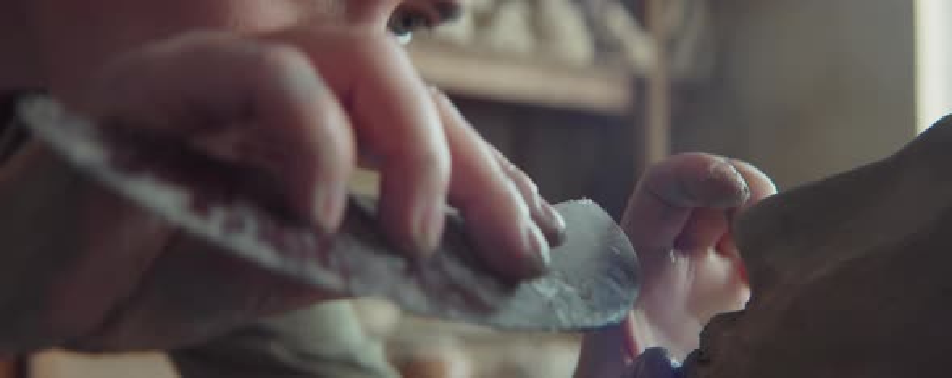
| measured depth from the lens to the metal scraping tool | 39.2cm. |
